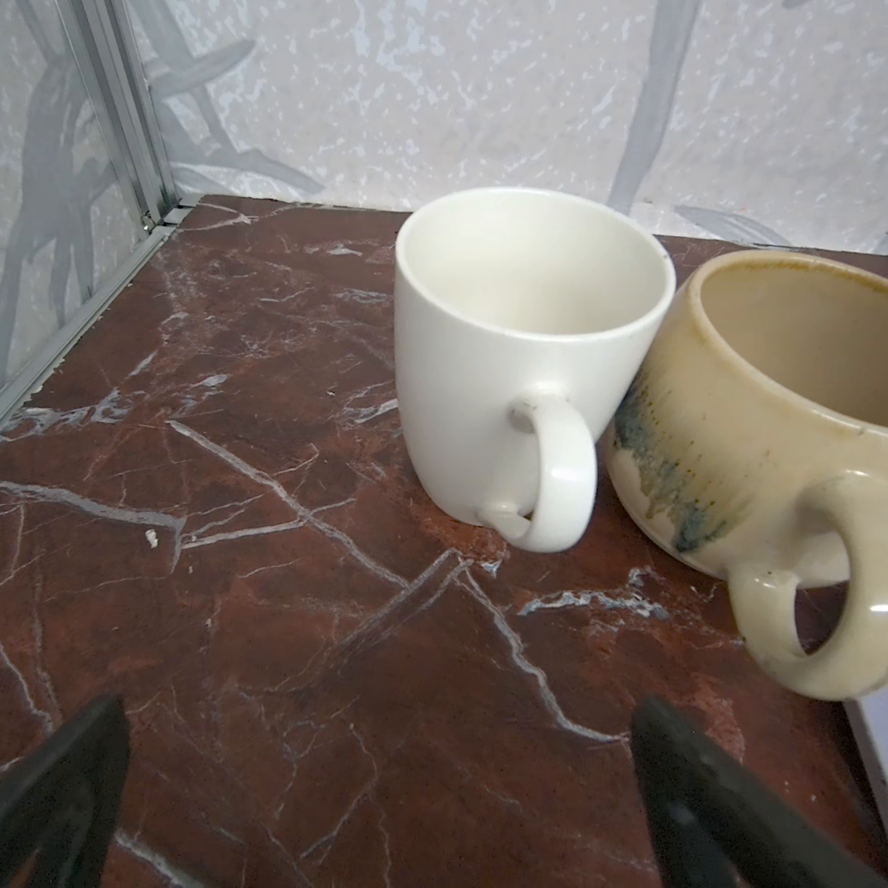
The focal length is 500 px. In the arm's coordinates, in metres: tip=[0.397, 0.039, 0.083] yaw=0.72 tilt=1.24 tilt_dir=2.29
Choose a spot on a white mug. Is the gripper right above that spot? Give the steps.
White mug: pixel (533, 291)
Going straight down, the gripper lands at: (381, 813)
Error right in the picture ≈ 0.061 m
Error up in the picture ≈ 0.145 m
Picture right, in the arm's axes = (cos(yaw), sin(yaw)) = (cos(0.72), sin(0.72)) = (0.752, 0.659)
Picture up, in the arm's axes = (-sin(yaw), cos(yaw)) = (-0.659, 0.752)
Move = error right × picture right + error up × picture up = 0.061 × (0.752, 0.659) + 0.145 × (-0.659, 0.752) = (-0.050, 0.149) m
Goal = tip + move = (0.397, 0.039) + (-0.050, 0.149) = (0.347, 0.188) m
Distance to move = √((-0.050)² + 0.149²) = 0.157 m
Lined up (within 0.02 m)? 0.157 ≥ 0.02, so no
